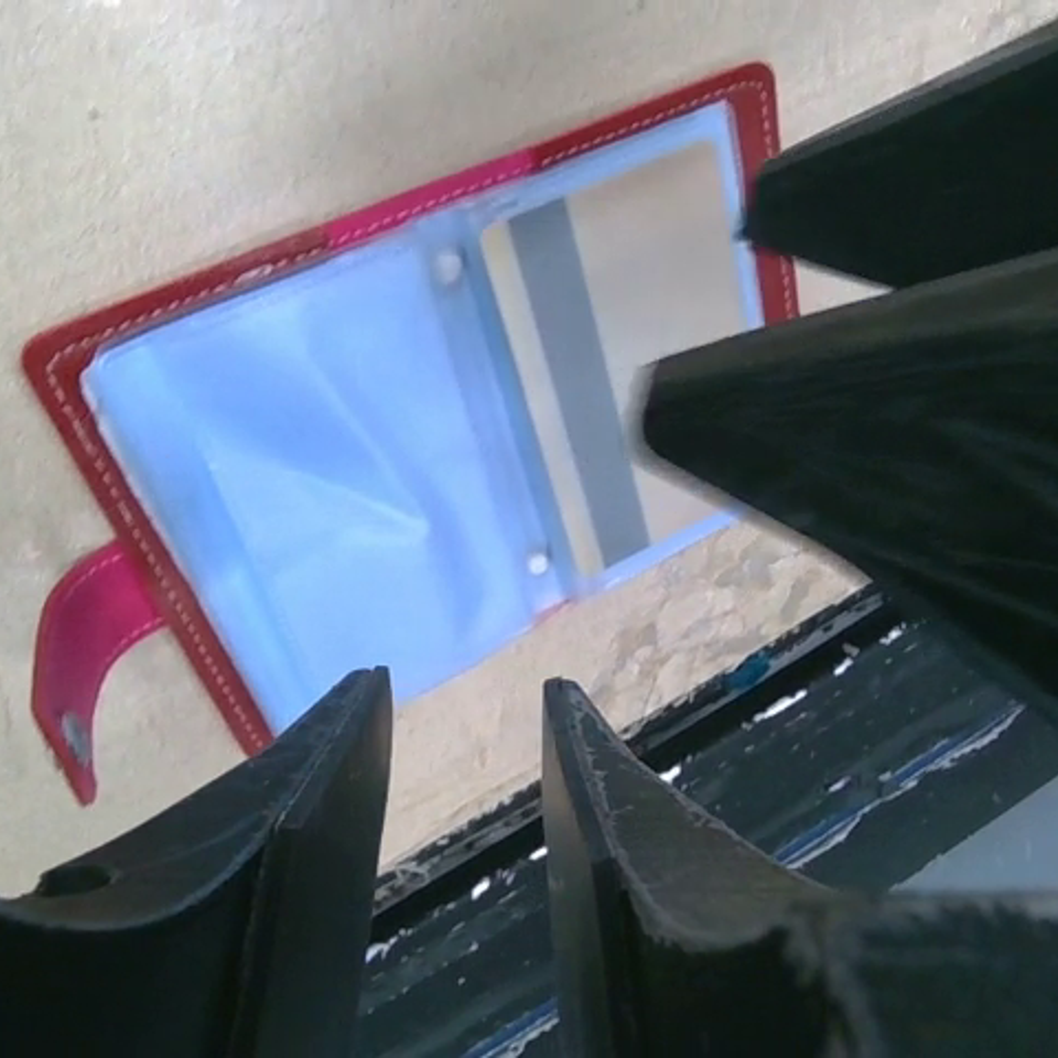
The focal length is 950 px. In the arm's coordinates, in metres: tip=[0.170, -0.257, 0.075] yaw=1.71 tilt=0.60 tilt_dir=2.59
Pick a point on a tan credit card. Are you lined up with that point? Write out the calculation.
Tan credit card: pixel (662, 270)
Spot straight below the gripper: (356, 550)
Gap right in the image: about 0.072 m
Gap up in the image: about 0.055 m
Image right, in the arm's axes = (cos(yaw), sin(yaw)) = (cos(1.71), sin(1.71)) = (-0.139, 0.990)
Image up, in the arm's axes = (-sin(yaw), cos(yaw)) = (-0.990, -0.139)
Move = gap right * image right + gap up * image up = 0.072 * (-0.139, 0.990) + 0.055 * (-0.990, -0.139) = (-0.064, 0.064) m
New position = tip + move = (0.170, -0.257) + (-0.064, 0.064) = (0.106, -0.193) m
Length of the move = sqrt((-0.064)^2 + 0.064^2) = 0.091 m
Lined up (within 0.02 m)? 0.091 >= 0.02, so no
